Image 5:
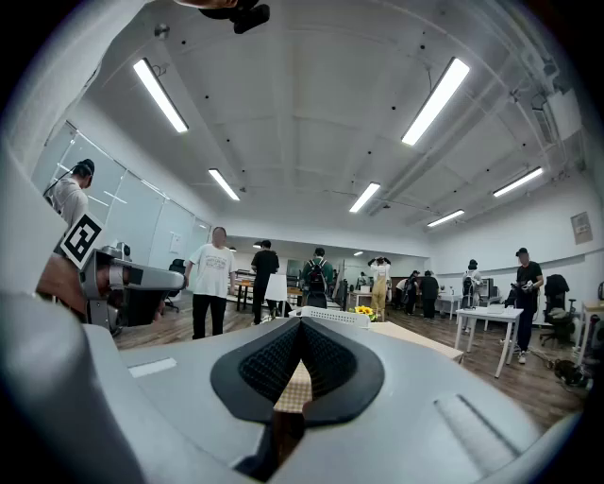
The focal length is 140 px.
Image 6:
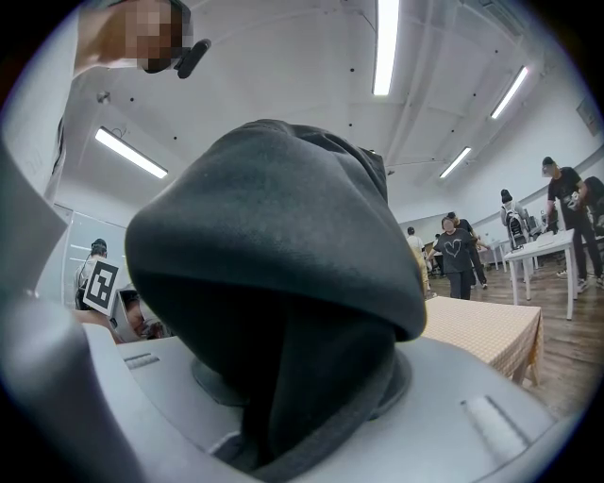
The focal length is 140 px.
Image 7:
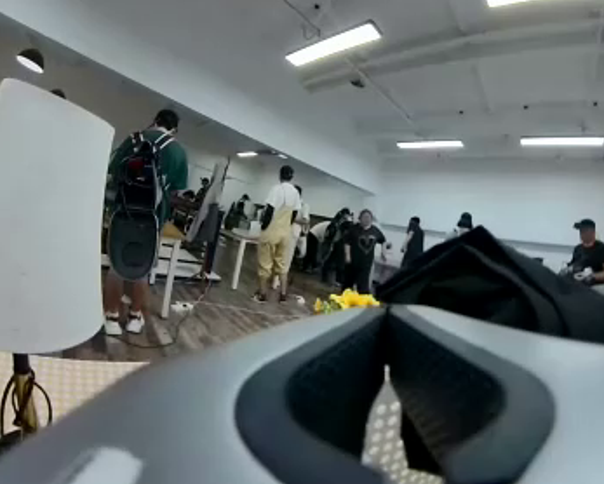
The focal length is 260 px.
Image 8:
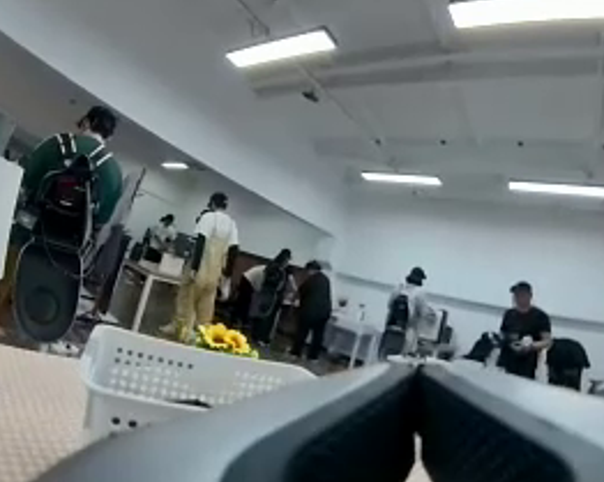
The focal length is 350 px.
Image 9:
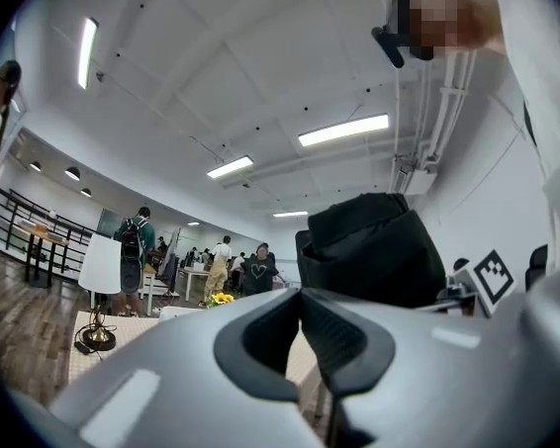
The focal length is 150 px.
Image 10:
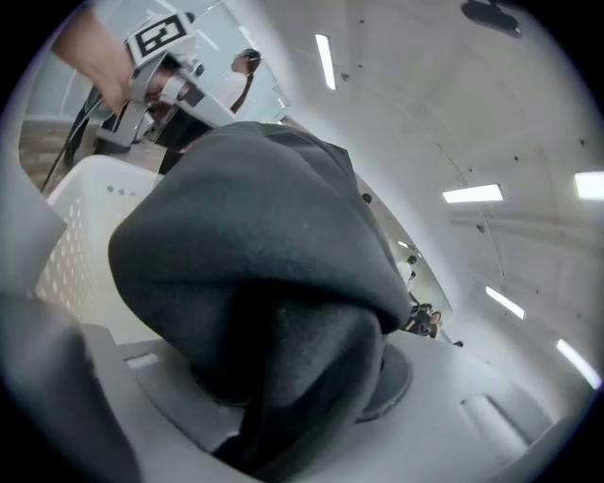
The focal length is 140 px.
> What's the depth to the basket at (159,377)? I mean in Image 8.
0.56 m.
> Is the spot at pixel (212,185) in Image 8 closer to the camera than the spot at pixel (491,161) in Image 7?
No.
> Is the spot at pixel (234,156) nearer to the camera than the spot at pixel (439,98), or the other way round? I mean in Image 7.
The spot at pixel (439,98).
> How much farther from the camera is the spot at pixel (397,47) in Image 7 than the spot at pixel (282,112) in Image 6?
0.67 m.
